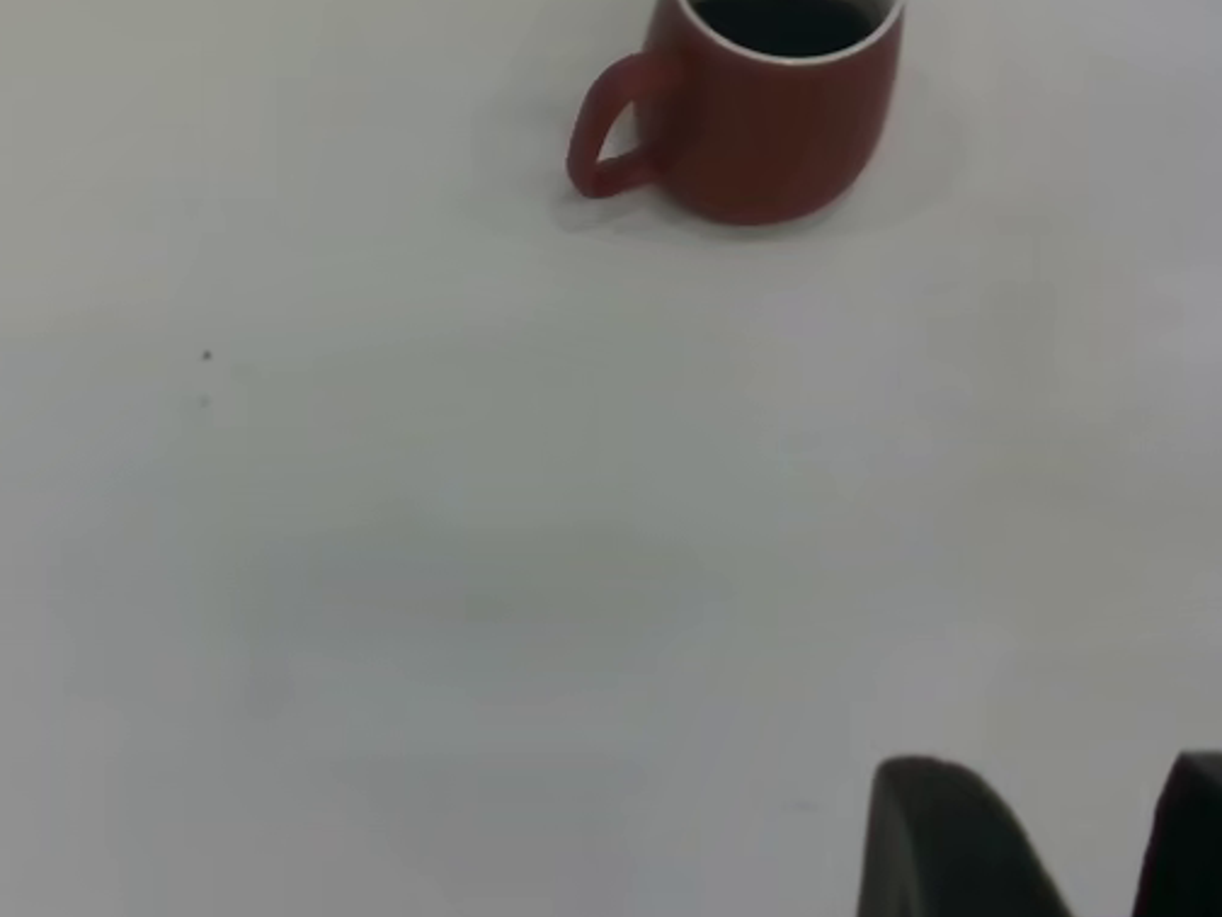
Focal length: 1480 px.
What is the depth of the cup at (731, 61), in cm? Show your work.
Actual size ~ 8.9 cm
Edges: (644, 44), (891, 94)
Size in pixels = sqrt((891 - 644)**2 + (94 - 44)**2) = 252 px
Distance = focal length * actual size / size in pixels = 1480 * 8.9 / 252 = 52.3 cm
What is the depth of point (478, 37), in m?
0.619
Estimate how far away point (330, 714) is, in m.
0.489
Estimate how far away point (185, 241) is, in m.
0.575
